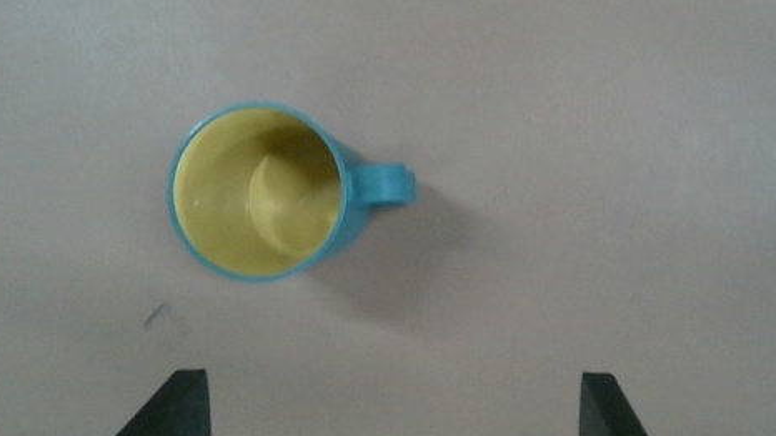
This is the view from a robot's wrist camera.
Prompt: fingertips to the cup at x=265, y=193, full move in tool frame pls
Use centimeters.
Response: left: 9.1 cm; up: 2.6 cm; forward: 22.5 cm

